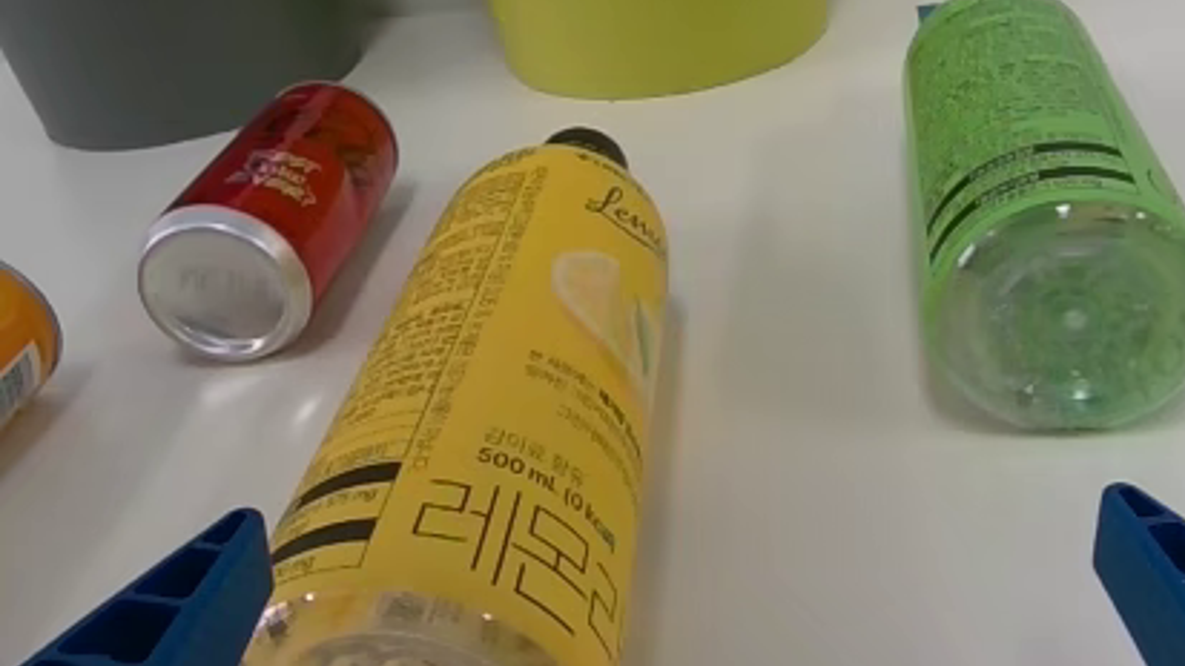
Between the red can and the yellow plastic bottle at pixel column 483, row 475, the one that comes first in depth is the yellow plastic bottle.
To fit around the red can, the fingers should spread 2in.
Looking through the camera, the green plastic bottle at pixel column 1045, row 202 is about 9in away.
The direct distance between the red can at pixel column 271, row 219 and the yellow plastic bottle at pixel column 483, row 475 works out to 7in.
